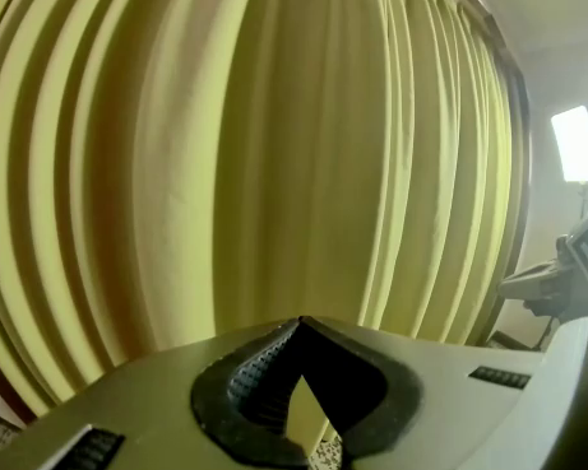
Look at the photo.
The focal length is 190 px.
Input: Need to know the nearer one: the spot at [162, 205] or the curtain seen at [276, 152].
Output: spot at [162, 205]
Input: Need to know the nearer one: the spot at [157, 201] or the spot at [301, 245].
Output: spot at [157, 201]
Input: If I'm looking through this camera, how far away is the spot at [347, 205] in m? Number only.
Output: 0.40
